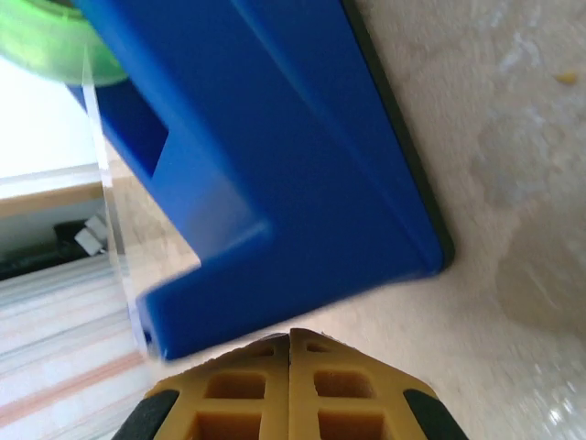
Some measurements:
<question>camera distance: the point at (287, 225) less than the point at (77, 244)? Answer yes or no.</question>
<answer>yes</answer>
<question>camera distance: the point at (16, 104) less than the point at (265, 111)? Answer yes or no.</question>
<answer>no</answer>
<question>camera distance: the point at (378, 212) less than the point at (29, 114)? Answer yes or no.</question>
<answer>yes</answer>
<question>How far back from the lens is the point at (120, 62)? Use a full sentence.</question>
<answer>Looking through the camera, the point at (120, 62) is about 0.072 m away.</answer>
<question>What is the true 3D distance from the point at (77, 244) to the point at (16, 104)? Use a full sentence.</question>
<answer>Measured in 3D, the distance from the point at (77, 244) to the point at (16, 104) is 3.345 m.</answer>
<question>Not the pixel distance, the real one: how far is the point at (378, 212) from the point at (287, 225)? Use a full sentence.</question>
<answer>Going straight from the point at (378, 212) to the point at (287, 225) covers 0.021 m.</answer>
